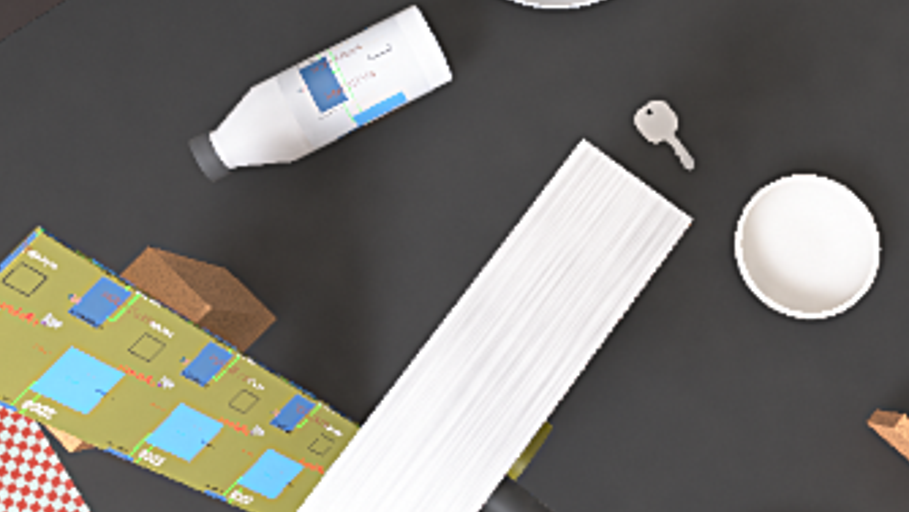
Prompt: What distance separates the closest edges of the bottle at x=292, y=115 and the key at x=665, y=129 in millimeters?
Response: 123 mm

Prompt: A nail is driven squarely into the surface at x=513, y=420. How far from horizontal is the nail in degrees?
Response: 90 deg

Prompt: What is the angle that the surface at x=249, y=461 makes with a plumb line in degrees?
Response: 36 deg

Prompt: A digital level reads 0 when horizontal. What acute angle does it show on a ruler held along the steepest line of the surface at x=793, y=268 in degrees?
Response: 0 deg

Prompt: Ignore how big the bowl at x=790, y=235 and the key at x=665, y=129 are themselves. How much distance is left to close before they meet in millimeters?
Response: 45 mm

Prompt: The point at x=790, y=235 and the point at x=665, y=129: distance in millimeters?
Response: 106 mm

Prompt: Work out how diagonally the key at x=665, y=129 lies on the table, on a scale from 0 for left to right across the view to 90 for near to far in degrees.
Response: 55 deg

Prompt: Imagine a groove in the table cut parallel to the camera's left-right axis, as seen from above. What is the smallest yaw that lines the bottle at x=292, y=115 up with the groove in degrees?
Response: 28 deg

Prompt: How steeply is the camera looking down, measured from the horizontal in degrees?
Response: 83 deg

